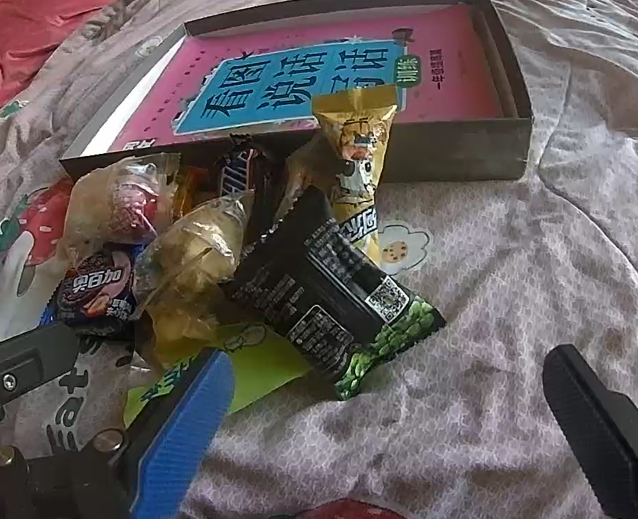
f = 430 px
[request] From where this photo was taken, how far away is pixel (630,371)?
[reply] approx. 13.2 centimeters
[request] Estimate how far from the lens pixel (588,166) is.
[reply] approx. 20.1 centimeters
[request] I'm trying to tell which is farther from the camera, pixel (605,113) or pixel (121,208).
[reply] pixel (605,113)
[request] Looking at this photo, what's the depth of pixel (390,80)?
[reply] approx. 27.6 centimeters
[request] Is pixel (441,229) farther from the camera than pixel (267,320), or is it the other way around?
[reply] pixel (441,229)
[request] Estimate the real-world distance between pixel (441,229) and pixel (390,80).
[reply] approx. 13.4 centimeters
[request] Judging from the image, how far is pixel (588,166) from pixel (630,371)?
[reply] approx. 12.5 centimeters
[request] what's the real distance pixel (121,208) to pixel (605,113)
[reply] approx. 30.2 centimeters
